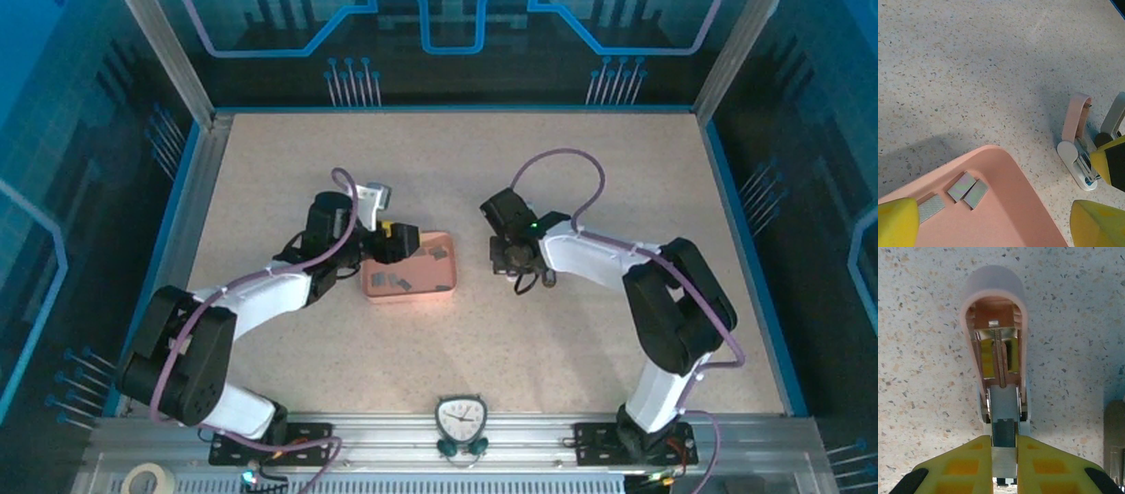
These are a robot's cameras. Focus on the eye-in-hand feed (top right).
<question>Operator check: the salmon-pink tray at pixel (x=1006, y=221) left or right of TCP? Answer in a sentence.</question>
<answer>For alignment with the salmon-pink tray at pixel (x=1006, y=221), the direction of travel is right.</answer>
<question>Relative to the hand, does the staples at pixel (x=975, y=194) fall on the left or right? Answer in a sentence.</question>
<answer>The side of the gripper that the staples at pixel (x=975, y=194) is on is the left.</answer>
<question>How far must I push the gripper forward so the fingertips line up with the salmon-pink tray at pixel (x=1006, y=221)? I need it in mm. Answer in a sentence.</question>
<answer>The along-axis distance from the fingertips to the salmon-pink tray at pixel (x=1006, y=221) works out to 89mm.</answer>
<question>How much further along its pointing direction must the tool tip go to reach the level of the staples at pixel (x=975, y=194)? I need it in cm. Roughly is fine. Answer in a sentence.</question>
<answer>The remaining forward travel before the fingers are even with the staples at pixel (x=975, y=194) is 9cm.</answer>
